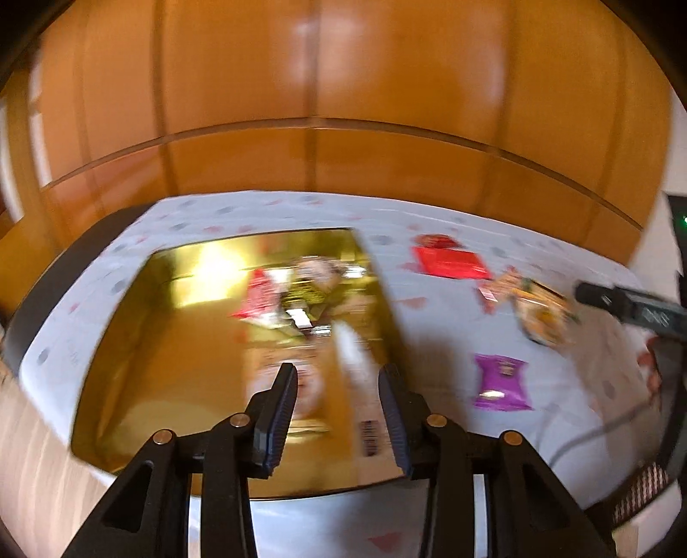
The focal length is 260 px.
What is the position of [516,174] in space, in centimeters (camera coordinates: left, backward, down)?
(-39.8, -44.3, -27.8)

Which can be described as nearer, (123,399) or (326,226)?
(123,399)

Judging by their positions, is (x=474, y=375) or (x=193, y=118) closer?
(x=474, y=375)

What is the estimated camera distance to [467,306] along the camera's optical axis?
291 mm

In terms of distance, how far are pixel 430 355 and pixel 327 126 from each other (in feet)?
1.51

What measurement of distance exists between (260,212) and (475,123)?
462 mm

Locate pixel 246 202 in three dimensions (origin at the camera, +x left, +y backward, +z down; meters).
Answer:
(0.183, -0.479, -0.193)

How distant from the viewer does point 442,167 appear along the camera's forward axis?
470 mm

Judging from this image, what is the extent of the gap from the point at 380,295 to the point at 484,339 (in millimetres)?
132

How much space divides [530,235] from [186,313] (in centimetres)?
67.3

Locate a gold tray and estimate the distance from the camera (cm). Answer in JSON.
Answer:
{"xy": [129, 344], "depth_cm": 21.6}

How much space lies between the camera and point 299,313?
0.24 meters

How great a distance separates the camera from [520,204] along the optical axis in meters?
0.49

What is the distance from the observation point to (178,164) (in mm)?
505

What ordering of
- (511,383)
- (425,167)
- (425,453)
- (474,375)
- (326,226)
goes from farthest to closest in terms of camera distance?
(425,167)
(326,226)
(474,375)
(511,383)
(425,453)

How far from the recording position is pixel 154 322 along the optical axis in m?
0.25

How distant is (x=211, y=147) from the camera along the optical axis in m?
0.48

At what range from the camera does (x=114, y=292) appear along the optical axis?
0.29 metres
